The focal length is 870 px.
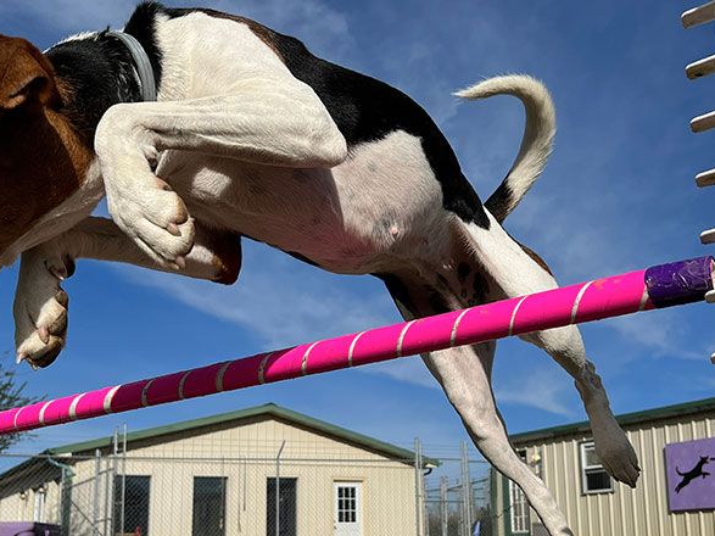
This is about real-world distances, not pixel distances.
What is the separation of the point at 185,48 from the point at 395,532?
18.7 metres

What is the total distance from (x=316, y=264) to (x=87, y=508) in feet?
49.1

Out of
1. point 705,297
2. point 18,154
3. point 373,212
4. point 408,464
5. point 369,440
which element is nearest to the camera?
point 705,297

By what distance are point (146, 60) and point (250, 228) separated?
1.78 ft

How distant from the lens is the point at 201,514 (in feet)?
59.5

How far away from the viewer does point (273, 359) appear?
7.38 feet

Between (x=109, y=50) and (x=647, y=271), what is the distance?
155 centimetres

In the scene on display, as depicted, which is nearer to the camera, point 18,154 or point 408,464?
point 18,154

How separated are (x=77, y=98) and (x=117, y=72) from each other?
0.16 m

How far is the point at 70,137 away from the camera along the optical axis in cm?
214

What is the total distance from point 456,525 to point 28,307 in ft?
44.9

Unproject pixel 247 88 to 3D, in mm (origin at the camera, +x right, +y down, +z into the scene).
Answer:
(-266, -436, 2100)

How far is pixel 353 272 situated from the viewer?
2.76 metres

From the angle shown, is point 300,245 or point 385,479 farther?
point 385,479

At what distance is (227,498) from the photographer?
18155mm

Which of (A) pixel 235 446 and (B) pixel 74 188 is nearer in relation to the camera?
(B) pixel 74 188

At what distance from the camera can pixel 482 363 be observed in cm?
322

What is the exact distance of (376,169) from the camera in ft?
8.17

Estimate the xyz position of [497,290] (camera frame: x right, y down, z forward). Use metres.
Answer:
(0.46, 0.07, 2.86)

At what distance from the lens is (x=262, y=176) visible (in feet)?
7.53

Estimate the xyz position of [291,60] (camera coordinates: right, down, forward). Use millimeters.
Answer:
(-191, -603, 2518)

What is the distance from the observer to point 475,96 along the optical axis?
10.4 ft

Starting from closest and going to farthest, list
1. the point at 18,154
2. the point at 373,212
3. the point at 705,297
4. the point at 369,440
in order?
the point at 705,297, the point at 18,154, the point at 373,212, the point at 369,440
